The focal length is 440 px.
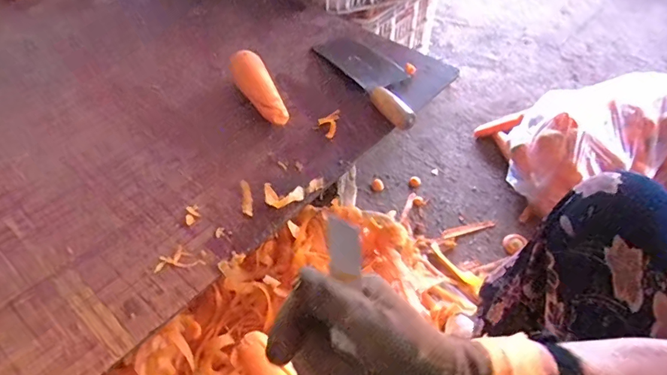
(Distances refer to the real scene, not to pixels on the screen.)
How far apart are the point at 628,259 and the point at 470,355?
0.230 metres

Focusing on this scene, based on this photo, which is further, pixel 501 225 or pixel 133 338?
pixel 501 225

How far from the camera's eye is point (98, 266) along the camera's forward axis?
19.30 inches

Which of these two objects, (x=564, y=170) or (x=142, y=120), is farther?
(x=564, y=170)

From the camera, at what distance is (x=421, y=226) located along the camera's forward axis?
0.966 metres

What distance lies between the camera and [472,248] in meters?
0.929

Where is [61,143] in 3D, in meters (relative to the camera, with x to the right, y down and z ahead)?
(-0.382, -0.062, 0.621)

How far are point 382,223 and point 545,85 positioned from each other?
35.49 inches

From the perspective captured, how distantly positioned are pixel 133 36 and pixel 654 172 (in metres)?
1.030

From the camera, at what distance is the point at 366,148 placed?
0.601 metres

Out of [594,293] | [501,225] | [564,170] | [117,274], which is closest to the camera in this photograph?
[594,293]

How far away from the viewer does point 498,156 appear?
1074 mm

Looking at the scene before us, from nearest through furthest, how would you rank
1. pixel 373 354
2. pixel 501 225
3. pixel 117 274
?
pixel 373 354
pixel 117 274
pixel 501 225

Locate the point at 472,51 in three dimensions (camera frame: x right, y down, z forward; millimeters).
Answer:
(427, -418, 1354)

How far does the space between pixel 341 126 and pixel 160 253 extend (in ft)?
0.968

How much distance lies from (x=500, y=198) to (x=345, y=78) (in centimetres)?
51.3

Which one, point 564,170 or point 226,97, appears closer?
point 226,97

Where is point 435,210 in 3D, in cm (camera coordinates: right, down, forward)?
(22.9, 5.2, 99.1)

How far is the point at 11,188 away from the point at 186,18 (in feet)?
1.462

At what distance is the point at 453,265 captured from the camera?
35.64 inches

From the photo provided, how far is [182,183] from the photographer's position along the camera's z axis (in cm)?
57.0

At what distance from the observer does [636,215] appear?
442 millimetres

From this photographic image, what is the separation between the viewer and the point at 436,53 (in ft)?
4.422
